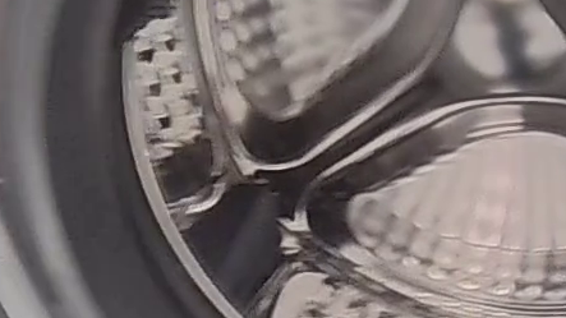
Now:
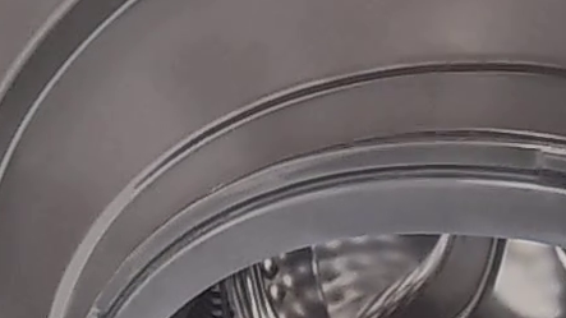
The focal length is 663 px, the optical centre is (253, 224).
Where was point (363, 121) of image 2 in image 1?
out of view
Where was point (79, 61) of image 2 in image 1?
out of view
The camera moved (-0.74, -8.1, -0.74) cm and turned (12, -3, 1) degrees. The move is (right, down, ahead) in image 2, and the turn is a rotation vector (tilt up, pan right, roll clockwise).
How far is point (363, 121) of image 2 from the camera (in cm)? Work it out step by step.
In image 1: out of view, so can't triangulate
Depth by eye ≈ 16.3 cm
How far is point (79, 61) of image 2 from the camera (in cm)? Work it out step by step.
In image 1: out of view, so can't triangulate
Depth by eye ≈ 19.4 cm
